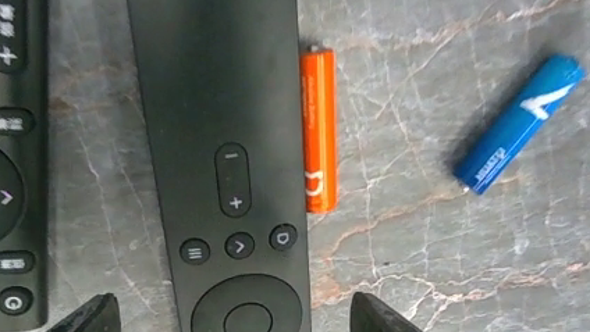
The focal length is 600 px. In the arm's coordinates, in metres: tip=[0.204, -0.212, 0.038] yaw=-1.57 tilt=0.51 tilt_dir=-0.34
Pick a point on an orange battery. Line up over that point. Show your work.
Orange battery: at (317, 129)
Going straight down, the gripper lands at: (222, 281)
Error right in the picture ≈ 0.025 m
Error up in the picture ≈ 0.040 m
Picture right, in the arm's axes = (cos(yaw), sin(yaw)) = (cos(-1.57), sin(-1.57)) = (0.001, -1.000)
Picture up, in the arm's axes = (-sin(yaw), cos(yaw)) = (1.000, 0.001)
Move = error right × picture right + error up × picture up = 0.025 × (0.001, -1.000) + 0.040 × (1.000, 0.001) = (0.040, -0.025) m
New position = tip + move = (0.204, -0.212) + (0.040, -0.025) = (0.244, -0.237) m
Length of the move = √(0.040² + (-0.025)²) = 0.047 m
Lined up before moving (within 0.02 m)? 0.047 ≥ 0.02, so no
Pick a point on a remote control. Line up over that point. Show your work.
Remote control: at (226, 150)
Going straight down, the gripper lands at: (222, 281)
Error right in the picture ≈ 0.001 m
Error up in the picture ≈ 0.037 m
Picture right, in the arm's axes = (cos(yaw), sin(yaw)) = (cos(-1.57), sin(-1.57)) = (0.001, -1.000)
Picture up, in the arm's axes = (-sin(yaw), cos(yaw)) = (1.000, 0.001)
Move = error right × picture right + error up × picture up = 0.001 × (0.001, -1.000) + 0.037 × (1.000, 0.001) = (0.037, -0.001) m
New position = tip + move = (0.204, -0.212) + (0.037, -0.001) = (0.241, -0.213) m
Length of the move = √(0.037² + (-0.001)²) = 0.037 m
Lined up before moving (within 0.02 m)? 0.037 ≥ 0.02, so no
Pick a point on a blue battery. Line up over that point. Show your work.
Blue battery: at (518, 122)
Going straight down, the gripper lands at: (222, 281)
Error right in the picture ≈ 0.082 m
Error up in the picture ≈ 0.039 m
Picture right, in the arm's axes = (cos(yaw), sin(yaw)) = (cos(-1.57), sin(-1.57)) = (0.001, -1.000)
Picture up, in the arm's axes = (-sin(yaw), cos(yaw)) = (1.000, 0.001)
Move = error right × picture right + error up × picture up = 0.082 × (0.001, -1.000) + 0.039 × (1.000, 0.001) = (0.039, -0.082) m
New position = tip + move = (0.204, -0.212) + (0.039, -0.082) = (0.243, -0.294) m
Length of the move = √(0.039² + (-0.082)²) = 0.091 m
Lined up before moving (within 0.02 m)? 0.091 ≥ 0.02, so no
